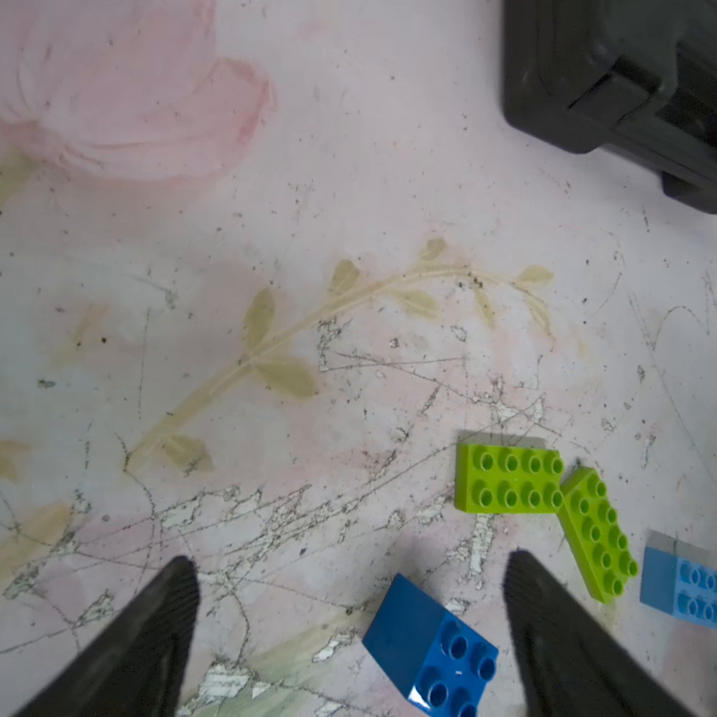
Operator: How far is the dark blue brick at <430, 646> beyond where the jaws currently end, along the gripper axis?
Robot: 2.6 centimeters forward.
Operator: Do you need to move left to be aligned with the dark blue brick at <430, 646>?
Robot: no
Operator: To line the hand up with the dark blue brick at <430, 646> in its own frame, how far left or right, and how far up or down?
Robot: 3.0 centimeters right, then 7.5 centimeters down.
